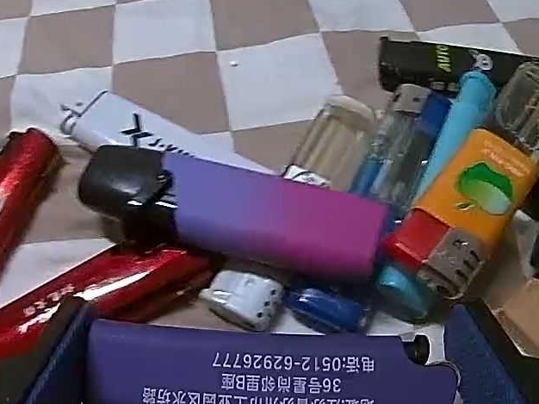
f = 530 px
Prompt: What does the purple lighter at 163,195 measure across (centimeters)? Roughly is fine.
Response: 2 cm.

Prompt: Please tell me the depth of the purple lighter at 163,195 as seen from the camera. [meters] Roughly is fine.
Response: 0.14 m.

